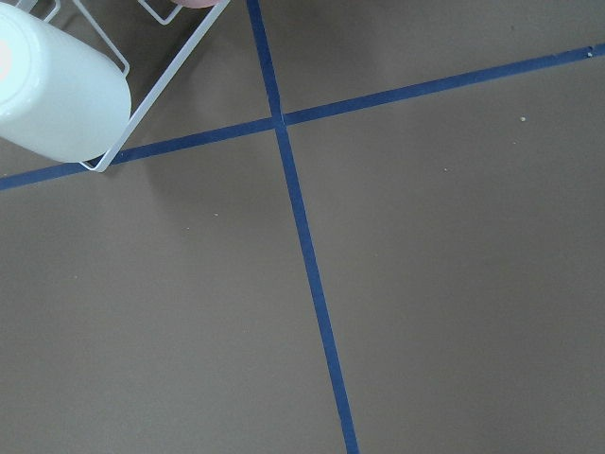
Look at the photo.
the surface at x=57, y=384 depth estimate ... 36.1 centimetres.
depth to the surface at x=522, y=43 ... 36.0 centimetres.
the surface at x=269, y=129 to the surface at x=104, y=103 depth separation ... 11.5 centimetres.
